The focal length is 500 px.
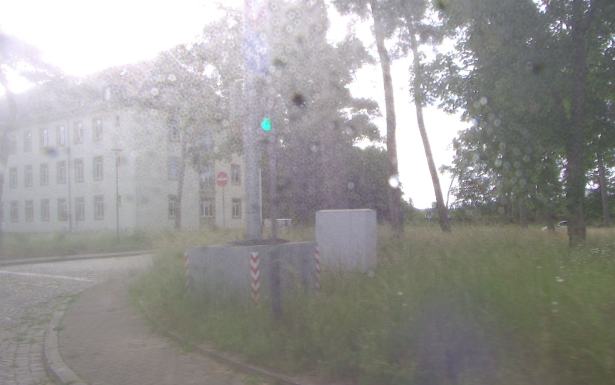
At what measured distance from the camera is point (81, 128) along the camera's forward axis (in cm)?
5049

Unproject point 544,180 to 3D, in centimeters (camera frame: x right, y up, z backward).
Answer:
(861, 45, -1736)

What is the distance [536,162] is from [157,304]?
14.4 meters

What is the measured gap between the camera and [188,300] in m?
6.93

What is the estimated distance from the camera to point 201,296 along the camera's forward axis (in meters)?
6.82

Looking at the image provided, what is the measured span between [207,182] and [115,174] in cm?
867

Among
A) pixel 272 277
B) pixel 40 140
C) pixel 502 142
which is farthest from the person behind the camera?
pixel 40 140

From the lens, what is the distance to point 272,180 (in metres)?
5.60

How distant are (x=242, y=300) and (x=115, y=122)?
146 ft

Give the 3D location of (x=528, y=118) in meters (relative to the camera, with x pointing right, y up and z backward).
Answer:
(7.24, 2.31, -15.74)

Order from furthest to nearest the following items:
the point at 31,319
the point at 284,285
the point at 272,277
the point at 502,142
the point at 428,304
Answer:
the point at 502,142 > the point at 31,319 > the point at 284,285 > the point at 272,277 > the point at 428,304

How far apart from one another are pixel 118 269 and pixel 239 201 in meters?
37.6

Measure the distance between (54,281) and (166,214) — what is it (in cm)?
3323

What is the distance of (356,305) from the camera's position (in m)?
5.55

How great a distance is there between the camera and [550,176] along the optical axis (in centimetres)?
1754

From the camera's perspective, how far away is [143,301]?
921 cm

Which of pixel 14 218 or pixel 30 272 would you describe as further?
pixel 14 218

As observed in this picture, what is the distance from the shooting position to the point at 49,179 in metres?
53.4

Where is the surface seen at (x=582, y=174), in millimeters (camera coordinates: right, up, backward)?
(9038, 592, -15559)

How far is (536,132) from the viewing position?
52.4 ft

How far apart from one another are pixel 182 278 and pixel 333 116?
4.99 metres

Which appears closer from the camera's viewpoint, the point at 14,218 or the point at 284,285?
the point at 284,285
